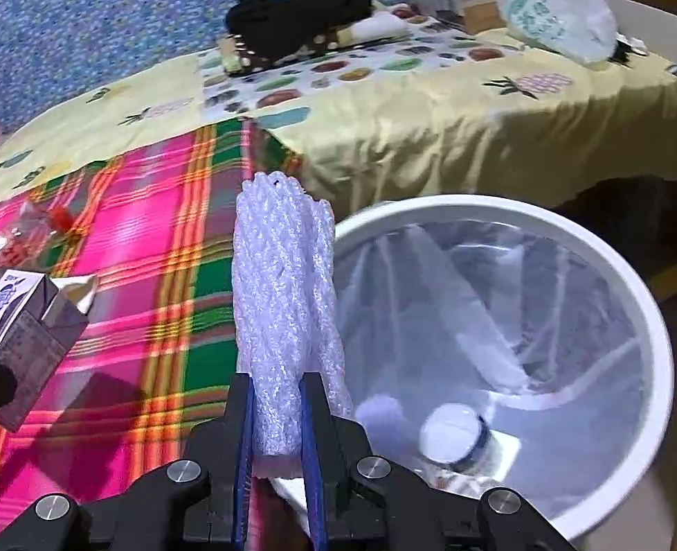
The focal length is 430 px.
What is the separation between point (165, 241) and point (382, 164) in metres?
0.379

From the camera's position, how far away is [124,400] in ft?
0.703

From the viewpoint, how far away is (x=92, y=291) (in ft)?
0.957

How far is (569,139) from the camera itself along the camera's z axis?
61.3 centimetres

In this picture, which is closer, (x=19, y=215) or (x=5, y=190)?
(x=19, y=215)

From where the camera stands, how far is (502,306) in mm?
325

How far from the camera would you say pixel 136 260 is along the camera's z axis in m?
0.317

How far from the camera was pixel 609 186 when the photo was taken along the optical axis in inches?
30.38

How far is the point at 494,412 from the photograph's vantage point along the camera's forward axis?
1.093ft

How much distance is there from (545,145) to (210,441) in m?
0.693

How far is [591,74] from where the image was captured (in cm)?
66.8

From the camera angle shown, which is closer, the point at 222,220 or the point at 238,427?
the point at 238,427

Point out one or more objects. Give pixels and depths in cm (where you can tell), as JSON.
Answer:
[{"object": "white trash bin", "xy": [653, 377]}, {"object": "white cap", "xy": [452, 432], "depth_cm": 27.4}, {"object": "white foam fruit net", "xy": [279, 301]}]

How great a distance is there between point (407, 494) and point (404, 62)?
0.946 metres

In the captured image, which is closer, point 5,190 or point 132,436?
point 132,436

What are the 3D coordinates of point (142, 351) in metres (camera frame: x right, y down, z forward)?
(-0.121, 0.048, 0.242)

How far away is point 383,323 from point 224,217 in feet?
0.505

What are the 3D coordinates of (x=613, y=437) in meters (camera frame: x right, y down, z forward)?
(0.154, 0.084, 0.184)
